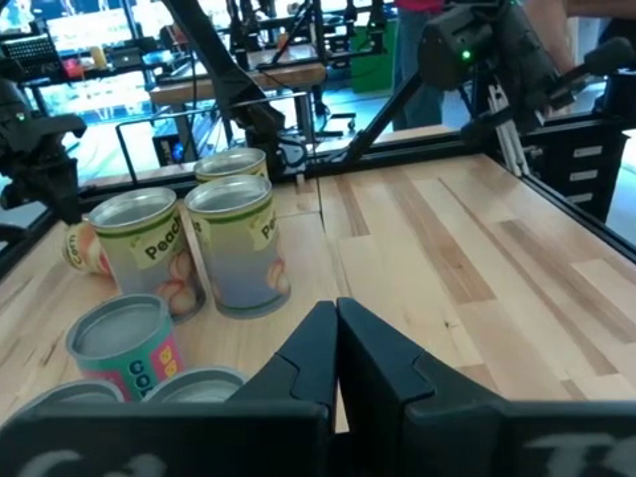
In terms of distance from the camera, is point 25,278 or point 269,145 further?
point 269,145

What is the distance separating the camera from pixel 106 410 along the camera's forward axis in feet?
0.112

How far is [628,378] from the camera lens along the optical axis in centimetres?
31.7

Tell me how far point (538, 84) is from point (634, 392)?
0.267 meters

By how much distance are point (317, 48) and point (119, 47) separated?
2.167 meters

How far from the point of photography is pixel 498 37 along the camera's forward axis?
16.53 inches

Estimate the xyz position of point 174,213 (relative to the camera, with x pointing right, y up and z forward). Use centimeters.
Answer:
(-11.2, 1.9, 32.8)

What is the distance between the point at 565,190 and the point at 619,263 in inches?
15.00

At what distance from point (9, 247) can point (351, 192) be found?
50.5cm

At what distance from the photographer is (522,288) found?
417 mm

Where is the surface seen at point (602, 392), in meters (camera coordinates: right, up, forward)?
(0.198, -0.108, 0.308)

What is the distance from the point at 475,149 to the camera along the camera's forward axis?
2.391ft

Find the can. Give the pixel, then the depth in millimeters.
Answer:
(88, 248), 495 millimeters

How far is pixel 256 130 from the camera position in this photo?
0.671 m

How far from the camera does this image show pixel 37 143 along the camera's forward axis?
46.8cm

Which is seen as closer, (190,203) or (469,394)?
(469,394)

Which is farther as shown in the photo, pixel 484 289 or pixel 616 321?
pixel 484 289

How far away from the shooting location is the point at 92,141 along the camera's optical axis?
3.888 m
